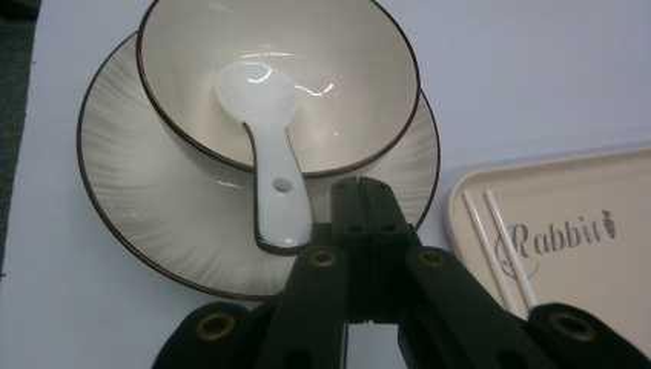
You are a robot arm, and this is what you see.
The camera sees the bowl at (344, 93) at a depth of 19 centimetres.
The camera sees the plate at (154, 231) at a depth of 15 centimetres.
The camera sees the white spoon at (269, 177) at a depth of 11 centimetres.
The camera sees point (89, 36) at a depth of 21 centimetres.
